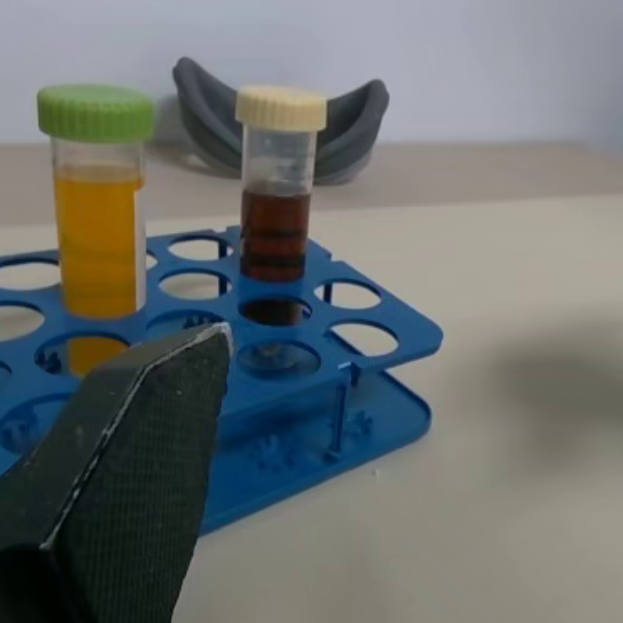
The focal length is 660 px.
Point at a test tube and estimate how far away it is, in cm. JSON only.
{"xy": [96, 126], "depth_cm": 20.2}
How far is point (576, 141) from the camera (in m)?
0.924
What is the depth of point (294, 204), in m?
0.268
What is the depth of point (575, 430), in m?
0.283
